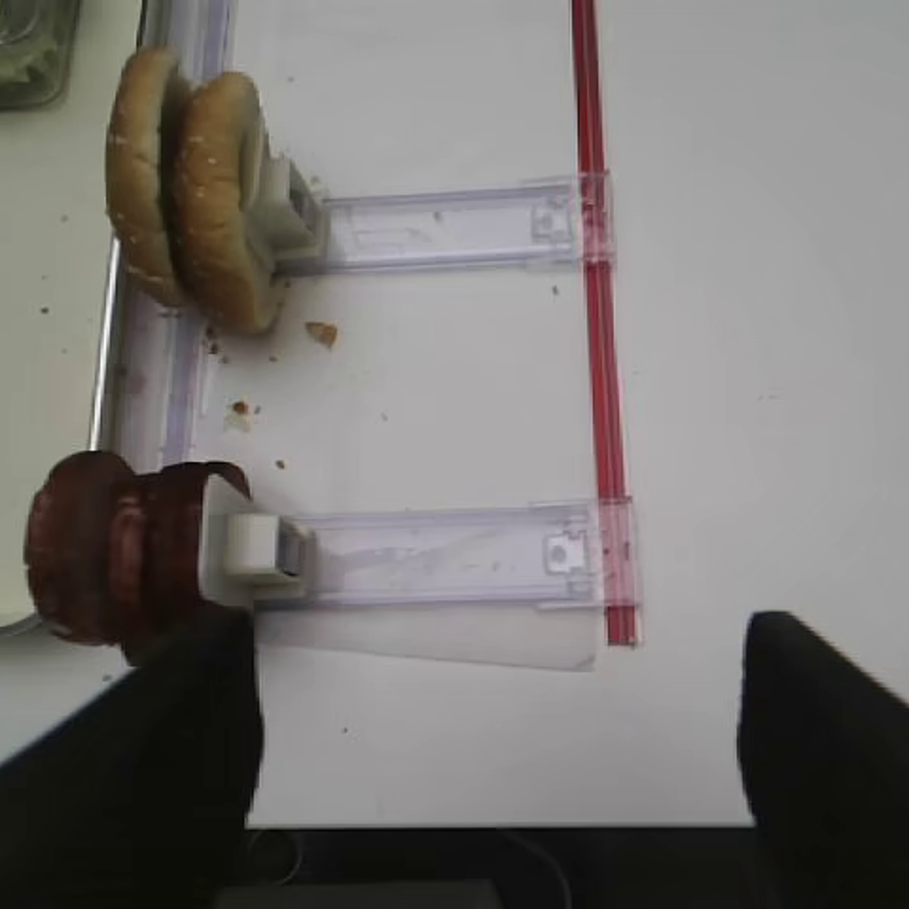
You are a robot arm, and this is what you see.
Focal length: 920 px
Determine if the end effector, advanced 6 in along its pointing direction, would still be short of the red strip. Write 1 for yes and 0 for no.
1
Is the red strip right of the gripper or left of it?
Right
